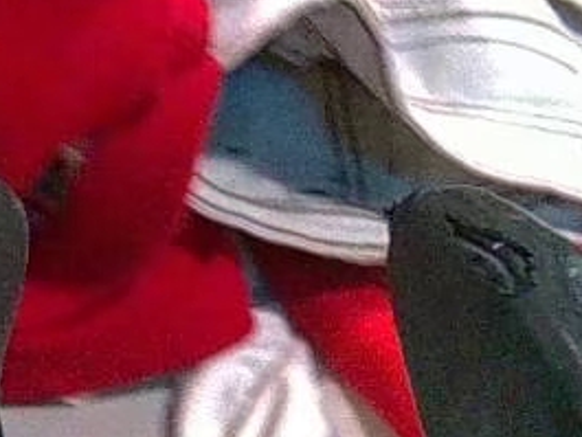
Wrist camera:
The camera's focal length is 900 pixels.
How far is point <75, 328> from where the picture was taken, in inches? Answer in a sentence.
In this image, the depth of point <75, 328> is roughly 10 inches.

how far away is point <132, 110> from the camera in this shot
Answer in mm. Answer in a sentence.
The distance from the camera to point <132, 110> is 217 millimeters.

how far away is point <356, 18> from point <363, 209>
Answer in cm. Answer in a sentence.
The distance of point <363, 209> from point <356, 18> is about 6 centimeters.

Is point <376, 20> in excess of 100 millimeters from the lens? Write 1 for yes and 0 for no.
1

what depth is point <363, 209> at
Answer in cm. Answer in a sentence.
Relative to the camera, point <363, 209> sits at a depth of 30 centimeters.

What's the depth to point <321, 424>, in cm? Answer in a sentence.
Looking through the camera, point <321, 424> is about 25 centimeters away.

